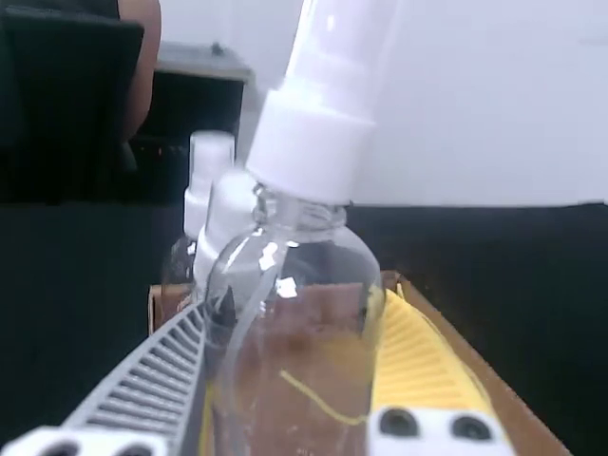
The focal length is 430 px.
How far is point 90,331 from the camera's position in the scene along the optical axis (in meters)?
0.276

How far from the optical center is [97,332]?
27.5cm

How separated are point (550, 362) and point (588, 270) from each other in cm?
19.2

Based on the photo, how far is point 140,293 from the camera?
1.040ft

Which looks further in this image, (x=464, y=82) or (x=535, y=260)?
(x=464, y=82)

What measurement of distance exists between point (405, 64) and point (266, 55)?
2.066 feet

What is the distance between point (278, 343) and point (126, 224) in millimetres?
341

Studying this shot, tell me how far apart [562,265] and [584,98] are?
0.409 metres

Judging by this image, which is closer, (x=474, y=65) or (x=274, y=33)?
(x=474, y=65)

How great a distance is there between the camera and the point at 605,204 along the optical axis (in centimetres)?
65.4

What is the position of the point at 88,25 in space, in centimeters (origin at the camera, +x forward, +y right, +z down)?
(55.9, -26.5, -25.4)

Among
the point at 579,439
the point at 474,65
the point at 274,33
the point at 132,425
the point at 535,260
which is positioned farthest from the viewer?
the point at 274,33

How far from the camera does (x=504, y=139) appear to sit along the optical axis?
33.33 inches

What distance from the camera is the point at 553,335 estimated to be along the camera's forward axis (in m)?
0.346

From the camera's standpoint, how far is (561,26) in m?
0.736

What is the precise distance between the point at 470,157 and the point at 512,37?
0.236m

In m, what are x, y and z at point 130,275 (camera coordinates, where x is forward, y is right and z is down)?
(0.333, -0.126, 0.041)

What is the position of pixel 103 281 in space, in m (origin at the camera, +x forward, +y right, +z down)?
(0.322, -0.142, 0.044)

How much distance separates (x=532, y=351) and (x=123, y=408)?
1.075ft

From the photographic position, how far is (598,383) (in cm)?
30.5

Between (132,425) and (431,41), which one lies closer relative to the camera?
(132,425)

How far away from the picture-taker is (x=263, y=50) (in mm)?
1527

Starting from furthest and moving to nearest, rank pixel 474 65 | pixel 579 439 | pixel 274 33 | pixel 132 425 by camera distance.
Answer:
pixel 274 33
pixel 474 65
pixel 579 439
pixel 132 425
